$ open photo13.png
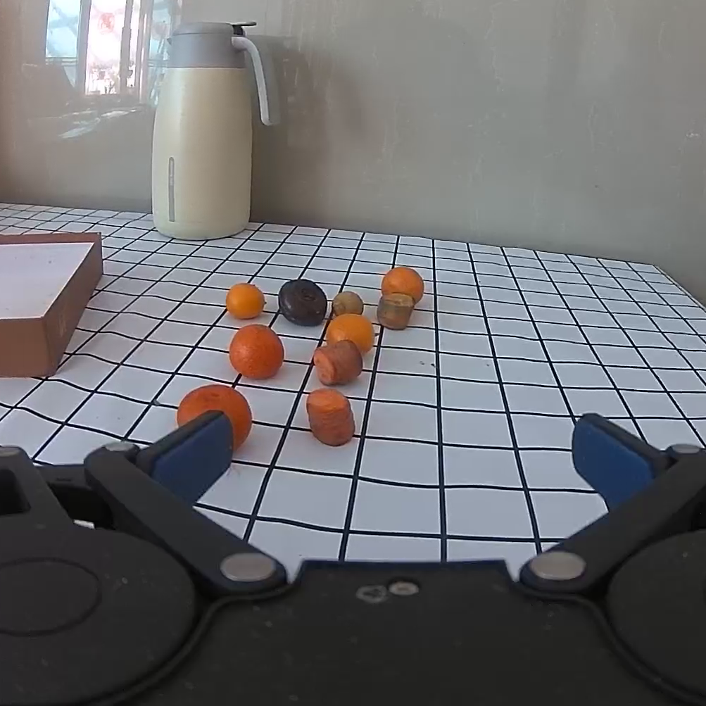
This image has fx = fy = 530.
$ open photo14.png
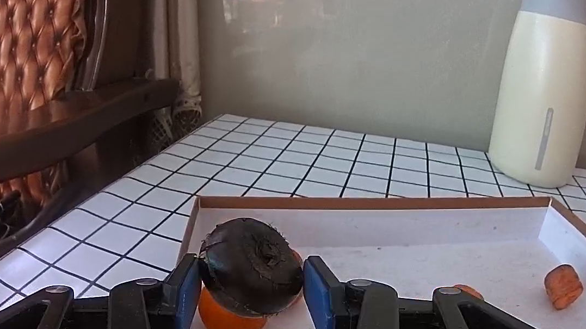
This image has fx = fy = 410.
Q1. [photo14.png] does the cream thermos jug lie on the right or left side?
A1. right

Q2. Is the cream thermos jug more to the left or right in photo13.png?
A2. left

